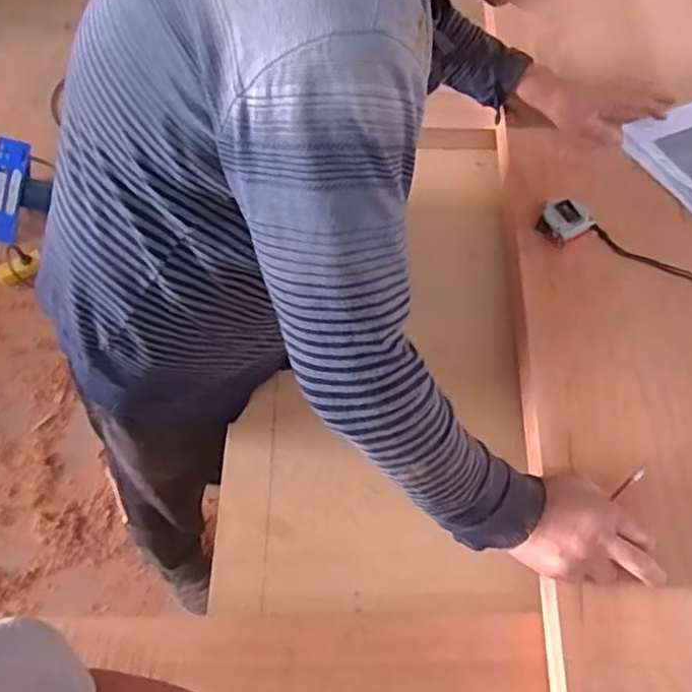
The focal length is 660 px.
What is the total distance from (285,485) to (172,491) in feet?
0.78

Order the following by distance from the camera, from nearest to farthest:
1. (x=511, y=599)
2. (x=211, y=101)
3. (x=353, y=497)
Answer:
(x=211, y=101), (x=511, y=599), (x=353, y=497)

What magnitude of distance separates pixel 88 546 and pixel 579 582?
115.8 centimetres

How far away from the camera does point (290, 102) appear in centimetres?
43.6

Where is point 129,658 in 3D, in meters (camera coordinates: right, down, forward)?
(-0.212, 0.307, 0.646)

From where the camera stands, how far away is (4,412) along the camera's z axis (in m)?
1.59

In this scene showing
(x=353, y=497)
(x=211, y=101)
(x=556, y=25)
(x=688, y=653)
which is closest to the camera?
(x=211, y=101)

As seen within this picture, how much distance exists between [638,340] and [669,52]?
0.56 metres

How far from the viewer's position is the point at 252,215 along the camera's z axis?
49.5cm

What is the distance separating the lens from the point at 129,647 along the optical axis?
65.1 centimetres

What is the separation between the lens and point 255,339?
2.434 feet

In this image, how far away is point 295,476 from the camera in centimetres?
81.9

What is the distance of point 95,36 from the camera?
0.52 metres

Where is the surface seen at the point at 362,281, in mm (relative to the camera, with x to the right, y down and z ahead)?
(12, -47, 485)

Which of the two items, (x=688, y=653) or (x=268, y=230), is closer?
(x=268, y=230)

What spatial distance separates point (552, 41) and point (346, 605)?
36.56 inches

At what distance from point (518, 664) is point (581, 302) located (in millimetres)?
421

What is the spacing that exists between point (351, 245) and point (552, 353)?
1.310ft

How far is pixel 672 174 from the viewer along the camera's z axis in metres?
0.91

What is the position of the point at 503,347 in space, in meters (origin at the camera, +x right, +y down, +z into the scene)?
(0.221, 0.001, 0.930)

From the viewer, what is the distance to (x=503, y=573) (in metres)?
0.72

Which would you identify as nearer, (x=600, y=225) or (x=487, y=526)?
(x=487, y=526)

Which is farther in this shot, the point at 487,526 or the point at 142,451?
the point at 142,451
